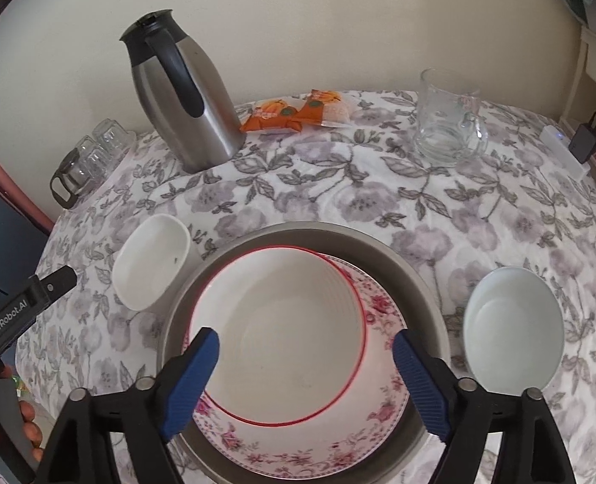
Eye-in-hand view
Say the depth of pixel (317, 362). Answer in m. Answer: 0.184 meters
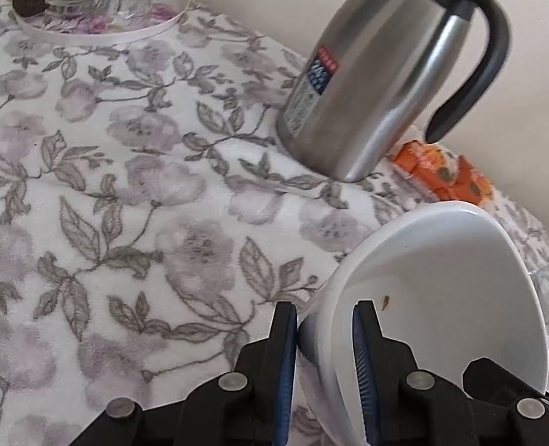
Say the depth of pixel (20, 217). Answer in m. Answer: 0.242 meters
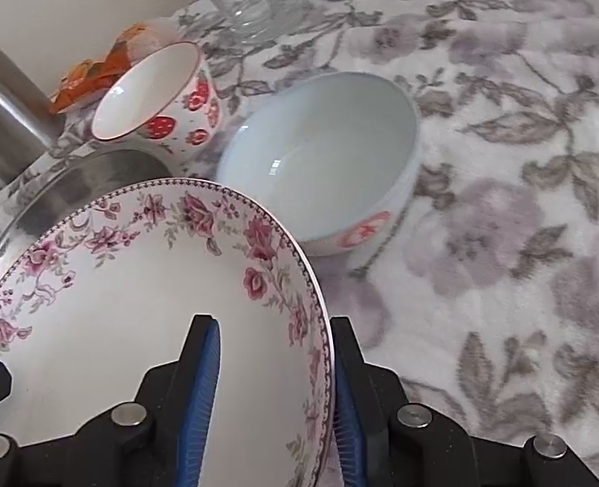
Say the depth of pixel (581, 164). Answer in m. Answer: 0.213 meters
